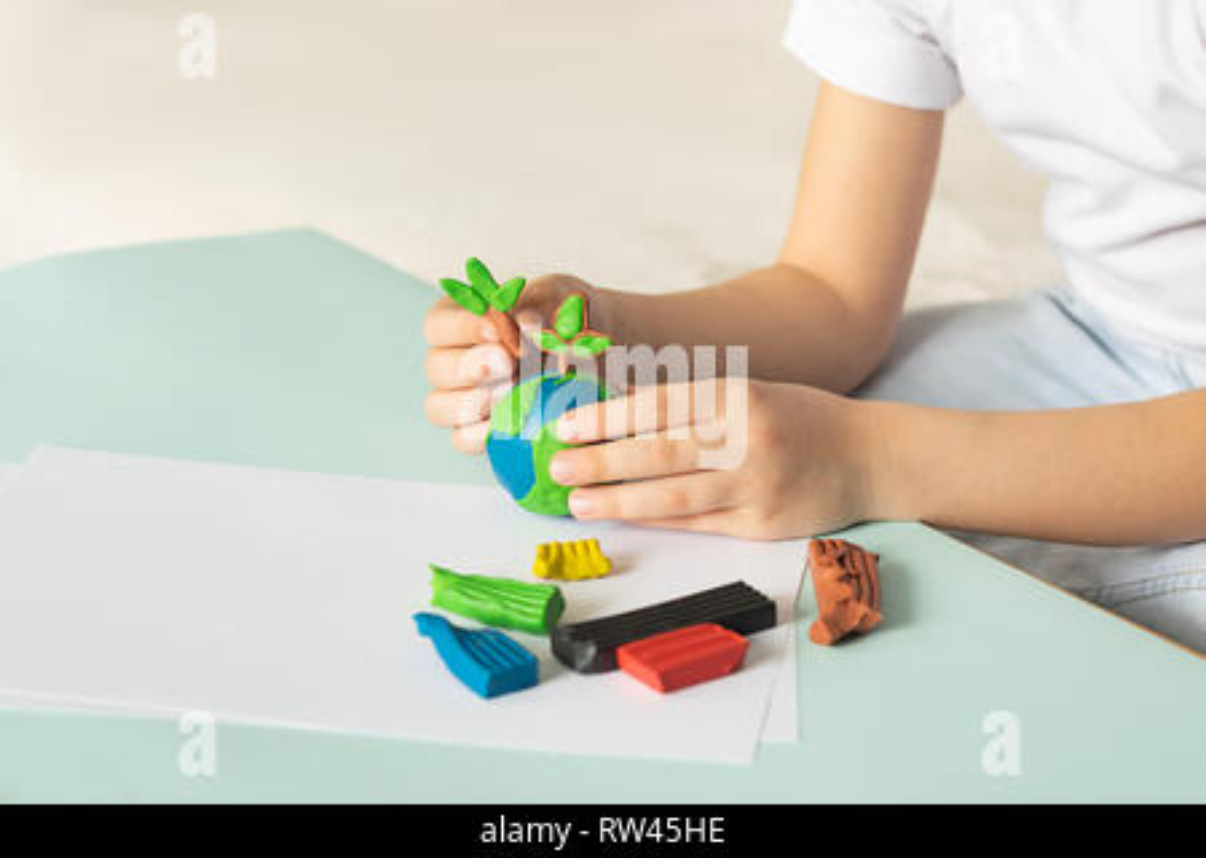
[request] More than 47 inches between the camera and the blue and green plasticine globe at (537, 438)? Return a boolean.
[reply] false
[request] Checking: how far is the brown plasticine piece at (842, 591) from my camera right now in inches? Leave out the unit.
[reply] 32.0
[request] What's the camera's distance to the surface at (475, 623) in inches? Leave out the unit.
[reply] 31.7
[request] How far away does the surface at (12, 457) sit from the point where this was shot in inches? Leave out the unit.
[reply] 35.9
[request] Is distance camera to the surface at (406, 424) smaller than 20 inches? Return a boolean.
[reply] false
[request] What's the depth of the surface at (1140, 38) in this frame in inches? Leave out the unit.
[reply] 38.4
